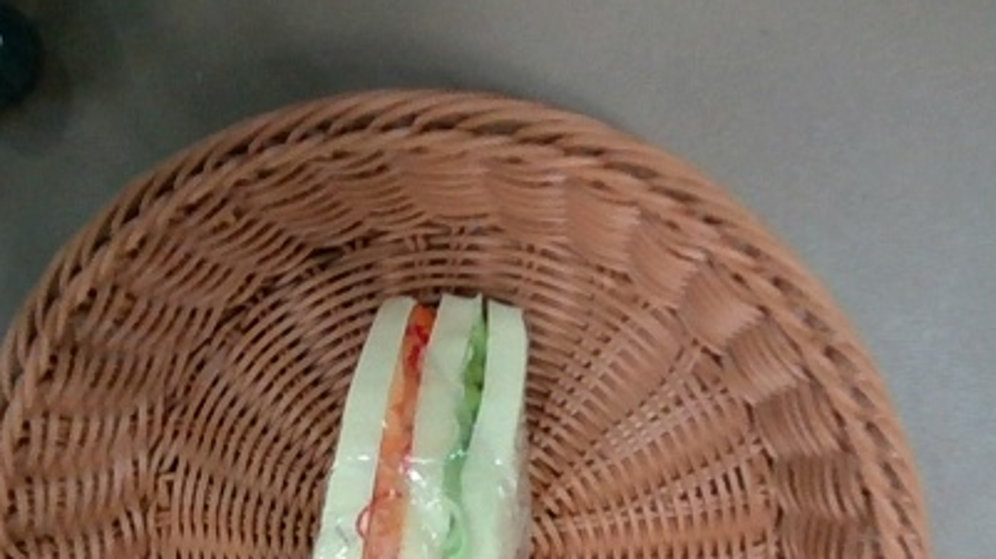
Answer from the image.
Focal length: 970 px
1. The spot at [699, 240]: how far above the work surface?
Approx. 5.4 centimeters
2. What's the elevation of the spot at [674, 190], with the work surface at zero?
Approx. 5.2 centimeters
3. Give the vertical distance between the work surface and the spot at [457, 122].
Approx. 4.9 centimeters
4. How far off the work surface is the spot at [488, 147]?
Approx. 5.5 centimeters
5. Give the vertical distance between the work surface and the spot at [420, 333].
Approx. 3.6 centimeters
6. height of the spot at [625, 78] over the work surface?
Approx. 0.0 centimeters
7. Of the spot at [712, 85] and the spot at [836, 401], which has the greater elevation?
The spot at [836, 401]
